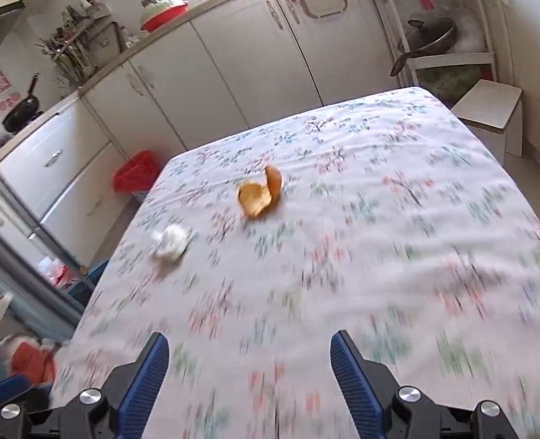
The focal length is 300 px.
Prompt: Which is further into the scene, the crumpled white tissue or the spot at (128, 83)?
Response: the spot at (128, 83)

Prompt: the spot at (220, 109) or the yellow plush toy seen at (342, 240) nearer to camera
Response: not in view

